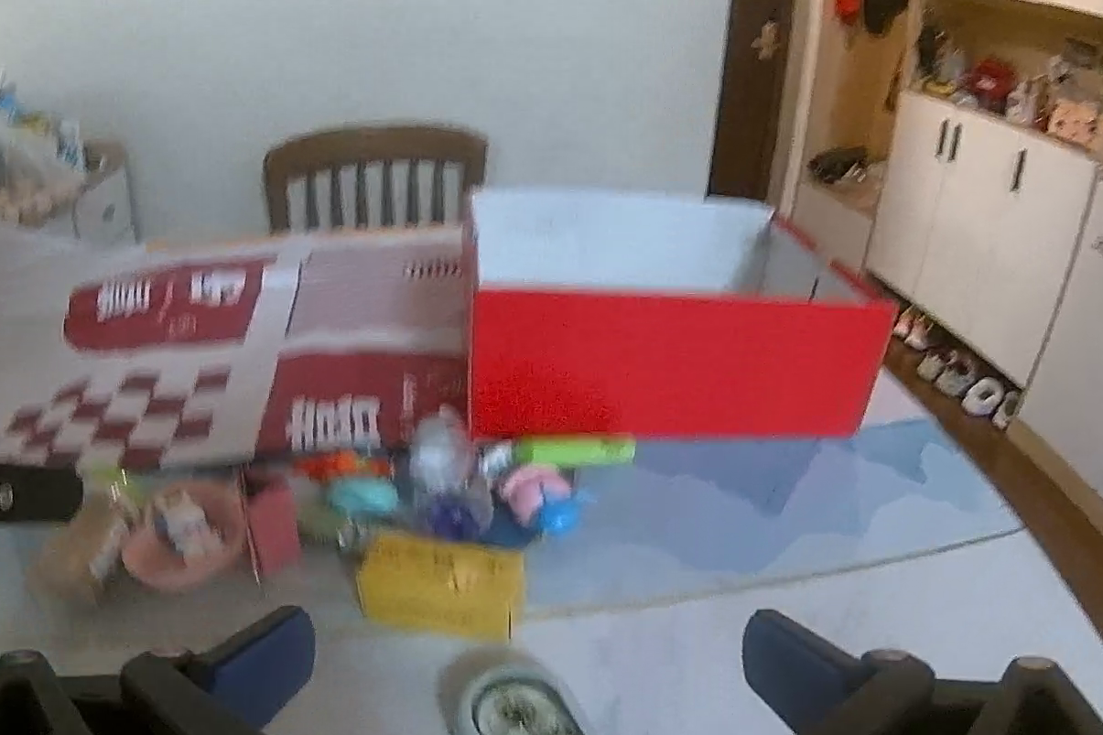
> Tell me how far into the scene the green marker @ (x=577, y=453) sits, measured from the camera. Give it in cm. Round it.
40 cm
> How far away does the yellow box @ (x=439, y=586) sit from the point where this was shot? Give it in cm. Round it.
30 cm
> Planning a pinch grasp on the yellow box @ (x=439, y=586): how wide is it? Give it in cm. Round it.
4 cm
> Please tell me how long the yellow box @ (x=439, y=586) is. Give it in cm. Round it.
8 cm
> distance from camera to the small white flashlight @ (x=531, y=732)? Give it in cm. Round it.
26 cm
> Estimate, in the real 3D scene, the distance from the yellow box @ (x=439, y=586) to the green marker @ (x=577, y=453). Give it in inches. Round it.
5 in
